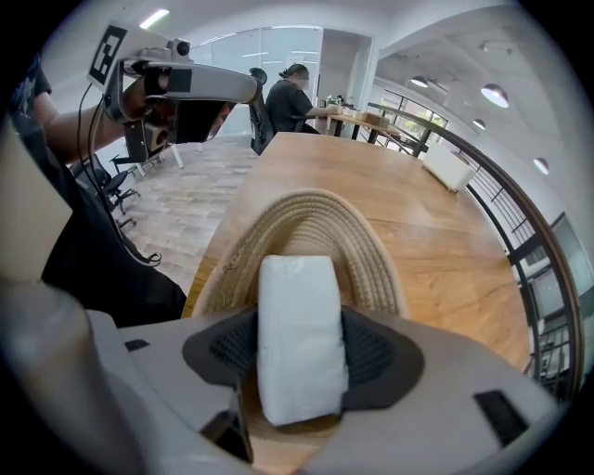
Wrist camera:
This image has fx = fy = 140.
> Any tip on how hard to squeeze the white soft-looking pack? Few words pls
Gently, just enough to avoid slipping
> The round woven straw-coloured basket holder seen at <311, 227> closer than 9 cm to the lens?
No
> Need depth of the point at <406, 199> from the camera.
Around 32.4 cm.
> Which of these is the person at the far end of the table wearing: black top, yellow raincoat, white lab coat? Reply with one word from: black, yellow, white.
Black
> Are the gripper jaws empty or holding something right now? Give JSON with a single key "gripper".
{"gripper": "holding"}
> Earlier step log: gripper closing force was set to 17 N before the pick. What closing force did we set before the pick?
17 N
